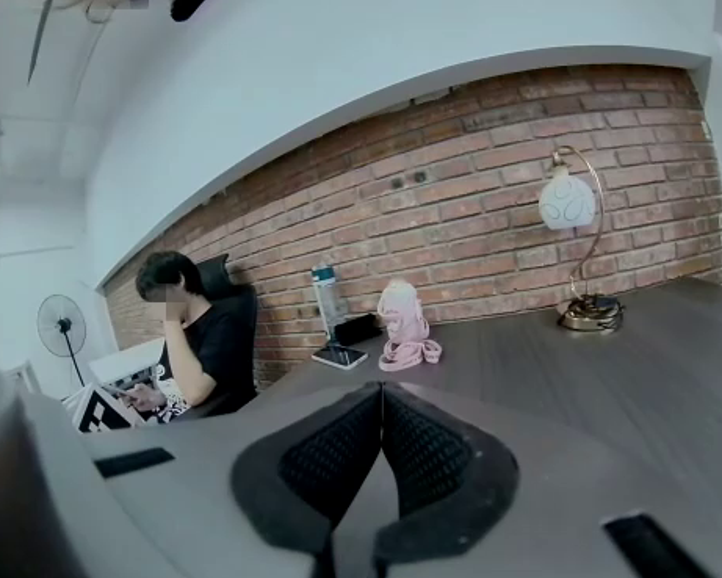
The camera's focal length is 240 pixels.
Taking pixel (x=188, y=404) as the reference, pixel (x=281, y=307) is farther away by 37.6 cm.
Taking pixel (x=544, y=148) as the reference, pixel (x=215, y=375) is farther away by 15.7 cm.
A straight line from pixel (x=500, y=307) to pixel (x=544, y=148) would be 47.0 cm long.
The depth of pixel (x=511, y=271) is 57.5 cm.
From the look of it, pixel (x=373, y=130) is 64.3 cm from the camera.
The camera is separated from pixel (x=500, y=307) by 60.7 cm.
